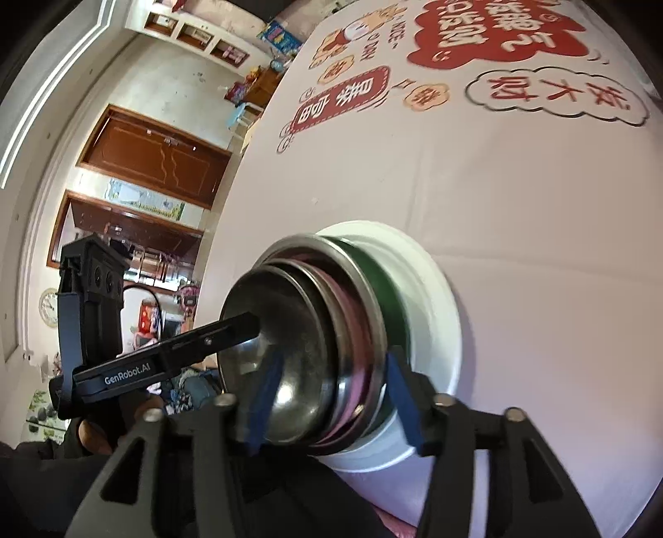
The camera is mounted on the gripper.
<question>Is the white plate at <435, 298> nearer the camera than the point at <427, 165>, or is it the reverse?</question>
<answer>The nearer one is the white plate at <435, 298>.</answer>
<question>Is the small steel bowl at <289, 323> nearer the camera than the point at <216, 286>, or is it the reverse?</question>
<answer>The nearer one is the small steel bowl at <289, 323>.</answer>
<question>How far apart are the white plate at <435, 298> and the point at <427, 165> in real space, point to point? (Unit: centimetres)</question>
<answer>Close to 12.7 centimetres.</answer>
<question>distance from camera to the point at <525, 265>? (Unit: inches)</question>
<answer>5.4 inches.</answer>
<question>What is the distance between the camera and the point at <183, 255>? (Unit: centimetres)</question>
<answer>Around 344.7 centimetres.</answer>
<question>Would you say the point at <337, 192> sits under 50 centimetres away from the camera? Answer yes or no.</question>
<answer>yes</answer>
